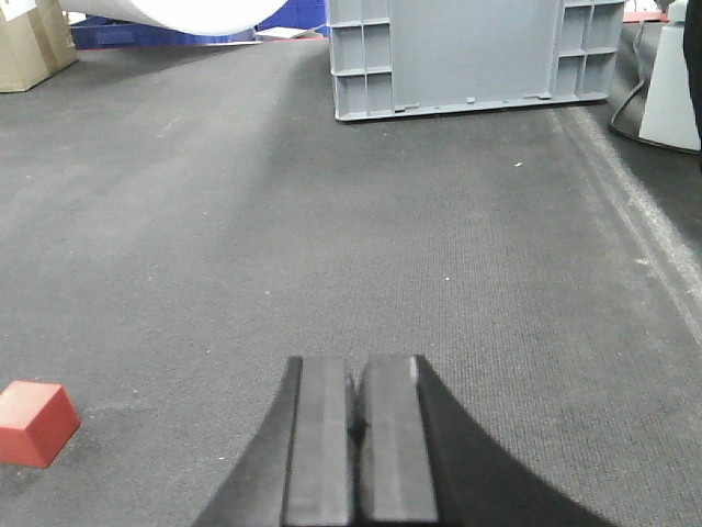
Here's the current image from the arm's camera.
- As seen in the photo, which lies farther from the camera: the spot at x=567, y=301 or the spot at x=382, y=463?
- The spot at x=567, y=301.
- As seen in the photo, which lies farther from the camera: the spot at x=475, y=434 or the spot at x=612, y=210?
- The spot at x=612, y=210.
- As seen in the photo, which lies farther from the camera: the spot at x=672, y=373 or the spot at x=87, y=209?
- The spot at x=87, y=209.
- how far apart the spot at x=567, y=301 and the spot at x=475, y=434
No need to be exact.
- 36 cm.
